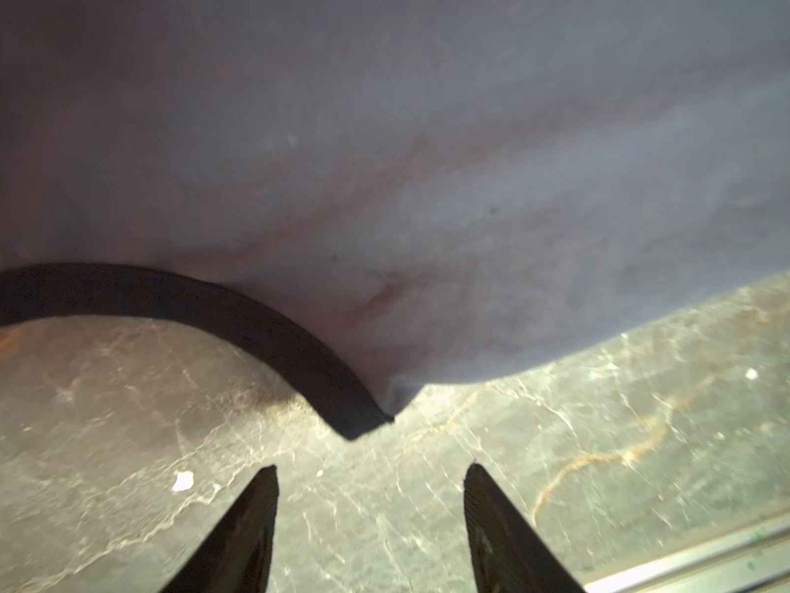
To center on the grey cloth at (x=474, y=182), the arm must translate right.
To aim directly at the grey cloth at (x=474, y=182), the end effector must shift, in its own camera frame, up.
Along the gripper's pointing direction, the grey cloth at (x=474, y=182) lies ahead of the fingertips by 5.8 cm.
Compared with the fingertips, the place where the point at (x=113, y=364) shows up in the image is higher.
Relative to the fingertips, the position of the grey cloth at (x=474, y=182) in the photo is higher.
